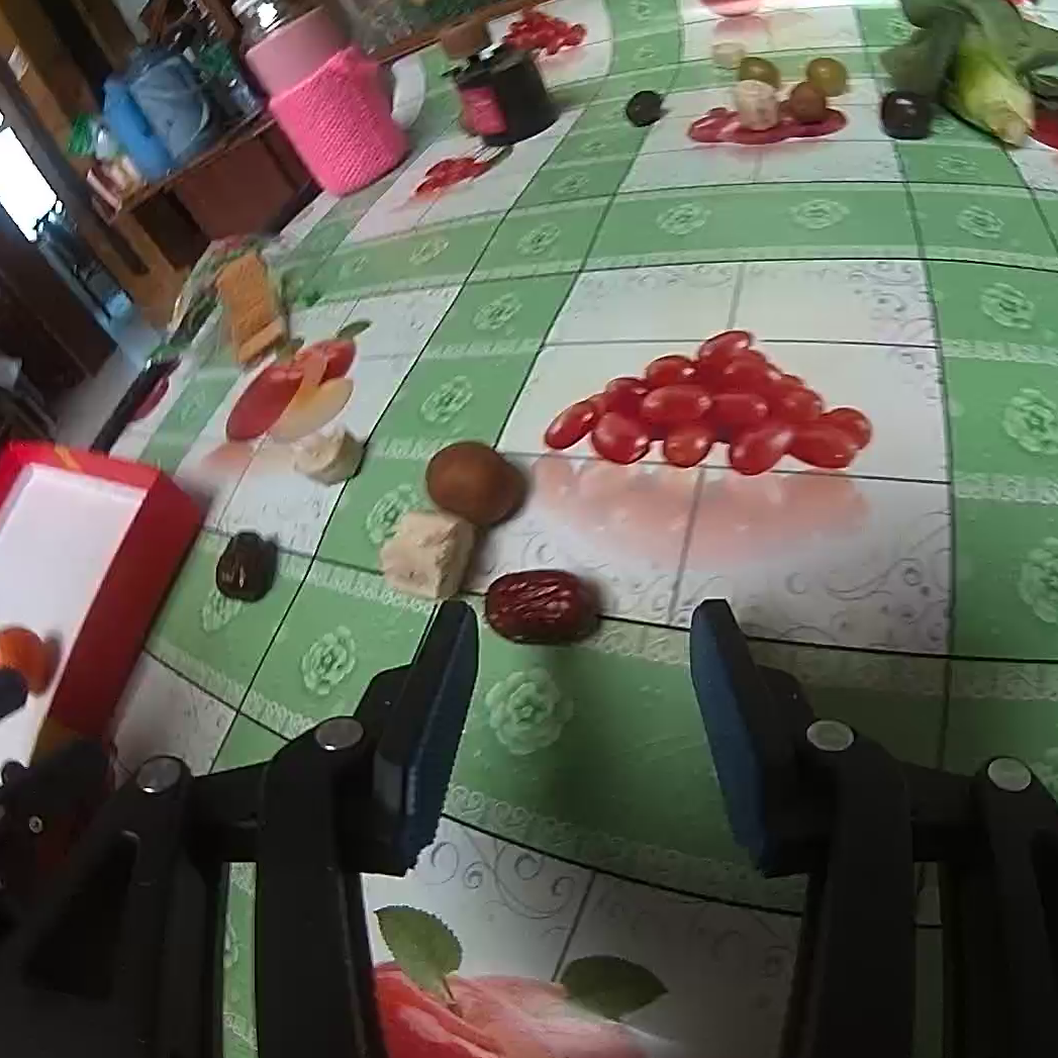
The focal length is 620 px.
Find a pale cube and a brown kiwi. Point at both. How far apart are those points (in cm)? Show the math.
Pale cube: pixel (428, 553), depth: about 15.4 cm
Brown kiwi: pixel (472, 482), depth: about 16.7 cm
Difference in the image plane: about 2.0 cm
Depth difference = 16.7 - 15.4 = 1.3 cm
Total distance = sqrt(difference in the image plane^2 + depth difference^2) = sqrt(2.0^2 + 1.3^2) = 2.4 cm
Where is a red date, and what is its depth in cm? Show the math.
Pixel: (543, 605)
Opposite edges: (544, 569), (544, 646)
Size in the image = 646 - 569 = 77 px
True size: about 1.9 cm
Distance = focal length * true size / size in the image = 620 * 1.9 / 77 = 15.3 cm
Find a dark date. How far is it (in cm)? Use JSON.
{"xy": [247, 565], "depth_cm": 19.2}
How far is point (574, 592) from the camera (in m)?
0.145
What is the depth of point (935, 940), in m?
0.079
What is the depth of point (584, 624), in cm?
14.5
